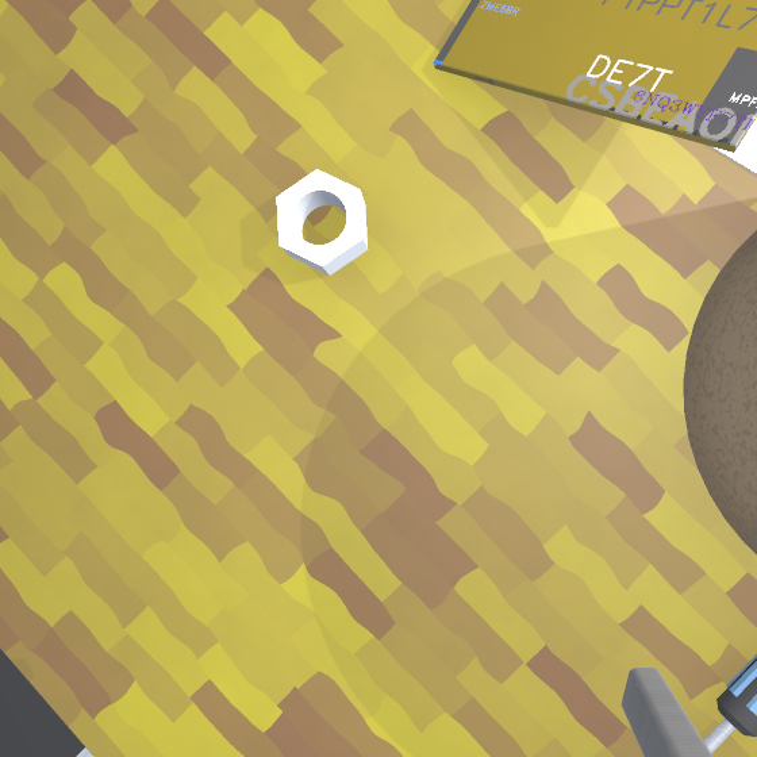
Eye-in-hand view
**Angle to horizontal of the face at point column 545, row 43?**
23°

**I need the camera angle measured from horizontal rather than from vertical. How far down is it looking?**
85°

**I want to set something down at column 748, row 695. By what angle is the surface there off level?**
53°

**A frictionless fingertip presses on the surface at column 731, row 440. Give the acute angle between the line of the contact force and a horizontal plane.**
1°

